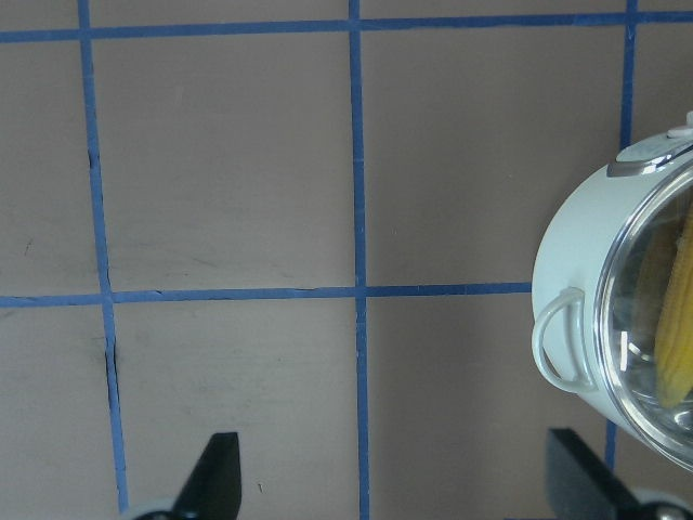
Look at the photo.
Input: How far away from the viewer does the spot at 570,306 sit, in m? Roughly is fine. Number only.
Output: 0.35
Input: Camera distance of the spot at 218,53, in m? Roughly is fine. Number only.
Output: 0.44
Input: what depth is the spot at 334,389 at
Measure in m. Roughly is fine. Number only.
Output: 0.48
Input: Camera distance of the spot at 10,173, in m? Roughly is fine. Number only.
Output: 0.46
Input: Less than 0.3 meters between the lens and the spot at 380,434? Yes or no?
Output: No.
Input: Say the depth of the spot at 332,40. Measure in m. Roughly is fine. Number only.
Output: 0.44
